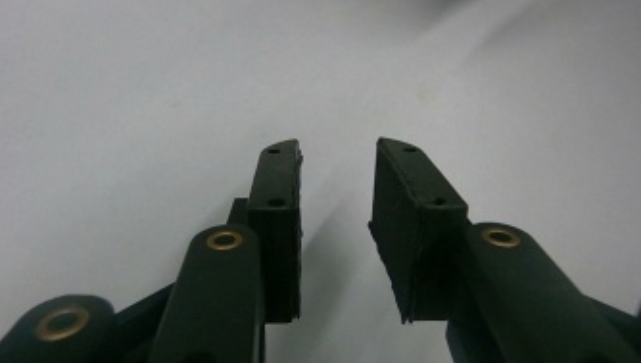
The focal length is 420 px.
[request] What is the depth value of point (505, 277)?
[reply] ~65 mm
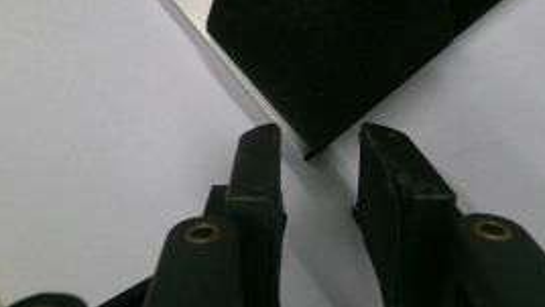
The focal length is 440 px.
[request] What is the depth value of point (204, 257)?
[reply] ~64 mm
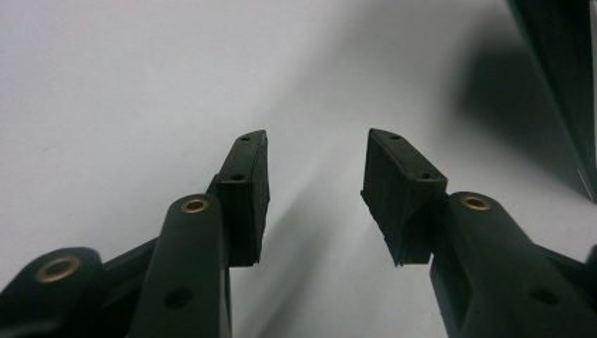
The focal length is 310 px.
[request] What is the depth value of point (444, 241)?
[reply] ~73 mm
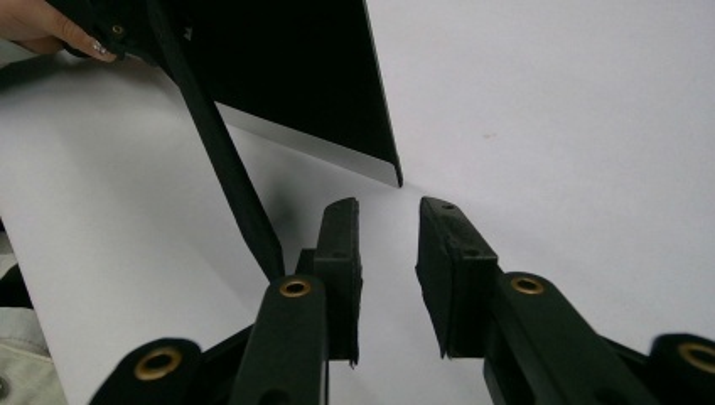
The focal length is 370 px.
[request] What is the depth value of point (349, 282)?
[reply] ~75 mm
